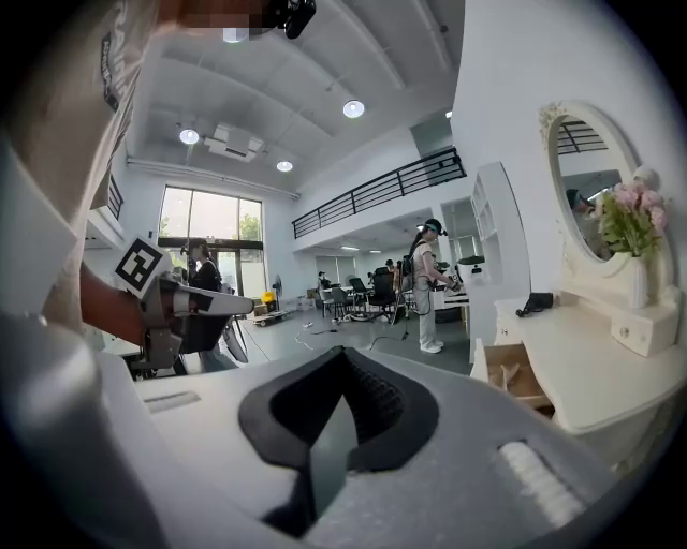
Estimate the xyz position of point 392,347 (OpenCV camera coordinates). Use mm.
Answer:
(622, 1072, 1962)

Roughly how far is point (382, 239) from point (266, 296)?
430.7 centimetres

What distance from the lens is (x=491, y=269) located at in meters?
1.553

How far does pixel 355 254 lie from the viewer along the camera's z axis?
6891mm

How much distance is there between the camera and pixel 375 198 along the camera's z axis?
407.7 cm

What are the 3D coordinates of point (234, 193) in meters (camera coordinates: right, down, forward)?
(-3.671, -2.427, 4.570)

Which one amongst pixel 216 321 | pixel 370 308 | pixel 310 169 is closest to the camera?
pixel 216 321

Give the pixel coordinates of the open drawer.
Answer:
(507,379)

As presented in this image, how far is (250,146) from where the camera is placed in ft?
12.037

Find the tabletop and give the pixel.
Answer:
[602, 369]

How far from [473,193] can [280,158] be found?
18.454 feet

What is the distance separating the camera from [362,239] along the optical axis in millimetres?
5418

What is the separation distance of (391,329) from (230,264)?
16.329ft

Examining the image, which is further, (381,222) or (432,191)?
(381,222)

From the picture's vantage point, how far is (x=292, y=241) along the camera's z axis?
607.0 centimetres

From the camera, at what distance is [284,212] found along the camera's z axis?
5929 mm

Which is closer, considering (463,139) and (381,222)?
(463,139)

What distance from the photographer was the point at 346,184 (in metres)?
4.618

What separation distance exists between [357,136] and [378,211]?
253.0 cm
